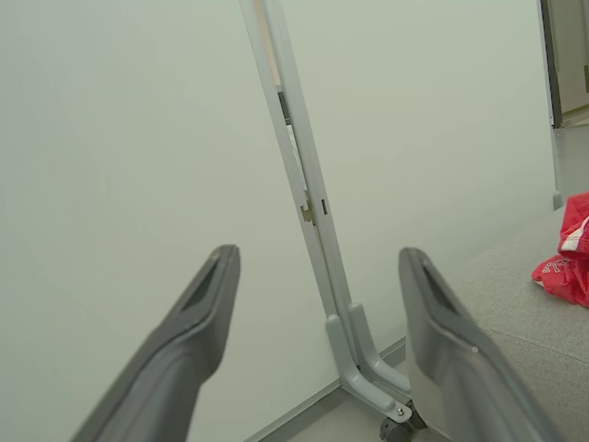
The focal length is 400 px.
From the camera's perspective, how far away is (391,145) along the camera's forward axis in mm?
967

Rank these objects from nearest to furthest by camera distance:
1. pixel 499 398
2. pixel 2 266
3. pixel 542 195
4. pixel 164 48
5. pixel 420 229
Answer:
pixel 499 398, pixel 2 266, pixel 164 48, pixel 420 229, pixel 542 195

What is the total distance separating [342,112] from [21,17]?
591 millimetres

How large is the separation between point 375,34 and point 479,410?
98.4cm

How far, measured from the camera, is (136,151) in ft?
2.27

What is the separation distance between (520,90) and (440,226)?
0.52 metres

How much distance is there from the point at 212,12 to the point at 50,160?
38.3 centimetres

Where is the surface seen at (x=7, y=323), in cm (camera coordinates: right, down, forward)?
(-43.7, 15.6, 60.7)

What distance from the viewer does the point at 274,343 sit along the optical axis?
84.2 centimetres

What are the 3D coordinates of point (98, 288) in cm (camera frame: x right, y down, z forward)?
(-32.5, 11.3, 67.0)

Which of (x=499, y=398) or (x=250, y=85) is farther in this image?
(x=250, y=85)

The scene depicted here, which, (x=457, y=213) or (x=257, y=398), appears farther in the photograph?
(x=457, y=213)

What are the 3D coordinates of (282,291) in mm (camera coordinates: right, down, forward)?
(-25, 148, 845)

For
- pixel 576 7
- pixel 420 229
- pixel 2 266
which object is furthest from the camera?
pixel 576 7

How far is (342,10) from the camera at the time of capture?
2.877 feet

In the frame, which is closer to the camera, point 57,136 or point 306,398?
point 57,136

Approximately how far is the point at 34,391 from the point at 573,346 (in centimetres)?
77.2

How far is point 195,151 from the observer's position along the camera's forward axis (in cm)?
74.4

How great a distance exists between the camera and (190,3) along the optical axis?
2.384ft

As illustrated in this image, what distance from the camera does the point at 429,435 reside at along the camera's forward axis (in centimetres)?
78.2

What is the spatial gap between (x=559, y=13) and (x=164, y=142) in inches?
181.52

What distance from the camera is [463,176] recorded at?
43.21 inches

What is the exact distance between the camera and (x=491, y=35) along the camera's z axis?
1.12 metres
